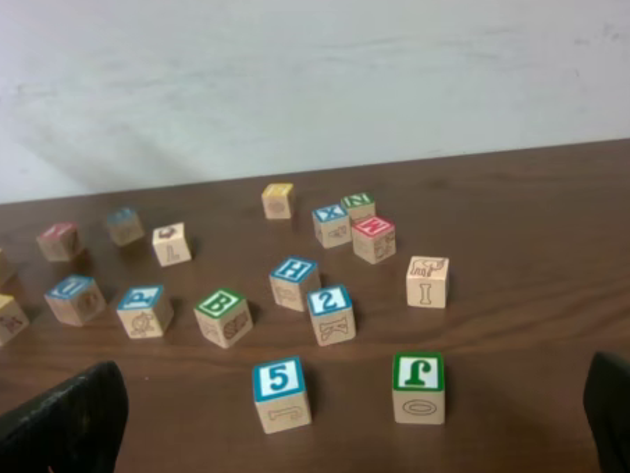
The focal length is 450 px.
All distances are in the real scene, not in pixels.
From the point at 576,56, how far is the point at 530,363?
0.43 metres

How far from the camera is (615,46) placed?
0.53m

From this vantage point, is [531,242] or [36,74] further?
[36,74]

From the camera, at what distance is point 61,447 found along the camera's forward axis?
0.254 feet

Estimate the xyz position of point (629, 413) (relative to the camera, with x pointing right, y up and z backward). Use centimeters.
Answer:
(5.7, -3.2, -7.7)

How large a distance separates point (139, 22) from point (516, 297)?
1.685 ft

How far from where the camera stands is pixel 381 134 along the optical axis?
599 mm

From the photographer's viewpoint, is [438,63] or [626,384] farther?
[438,63]

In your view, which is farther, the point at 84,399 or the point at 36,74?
the point at 36,74

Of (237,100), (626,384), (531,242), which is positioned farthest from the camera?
(237,100)

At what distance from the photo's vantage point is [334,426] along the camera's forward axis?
27.8 cm

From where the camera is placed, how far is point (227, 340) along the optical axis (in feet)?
1.15

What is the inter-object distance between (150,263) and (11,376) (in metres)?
0.15

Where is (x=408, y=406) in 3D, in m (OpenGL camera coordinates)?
(0.056, -0.101, -0.264)

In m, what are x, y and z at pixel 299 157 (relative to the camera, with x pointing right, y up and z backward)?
(-0.019, 0.107, -0.621)

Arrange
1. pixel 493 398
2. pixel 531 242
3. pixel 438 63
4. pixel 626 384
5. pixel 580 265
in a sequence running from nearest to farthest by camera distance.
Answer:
1. pixel 626 384
2. pixel 493 398
3. pixel 580 265
4. pixel 531 242
5. pixel 438 63

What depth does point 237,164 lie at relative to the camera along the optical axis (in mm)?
632

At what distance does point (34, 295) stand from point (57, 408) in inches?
17.56

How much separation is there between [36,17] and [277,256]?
1.349ft

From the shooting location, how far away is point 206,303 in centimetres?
35.3

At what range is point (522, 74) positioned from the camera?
550 mm

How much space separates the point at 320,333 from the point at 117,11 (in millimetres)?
457

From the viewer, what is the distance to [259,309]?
15.23 inches
